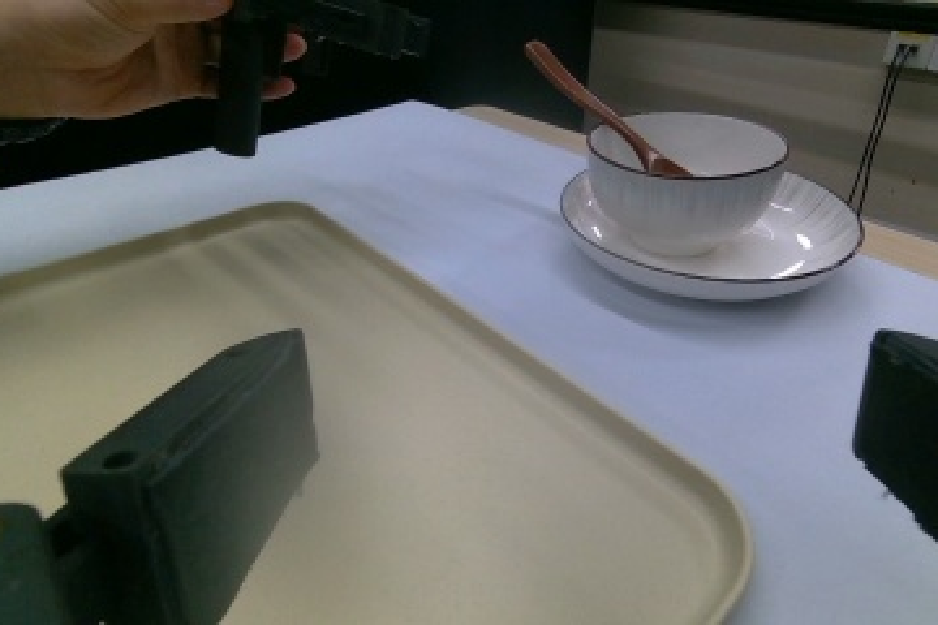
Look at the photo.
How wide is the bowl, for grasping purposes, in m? Roughly 0.099 meters.
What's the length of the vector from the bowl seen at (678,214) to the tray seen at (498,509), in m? Roughly 0.179 meters.
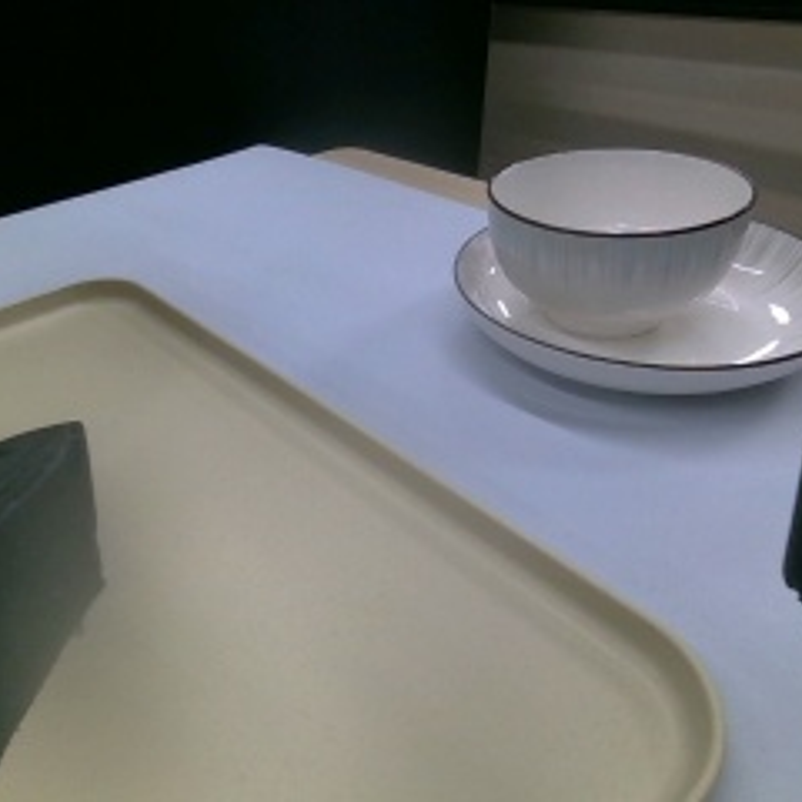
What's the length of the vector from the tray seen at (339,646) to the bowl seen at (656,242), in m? Roughly 0.189 meters.
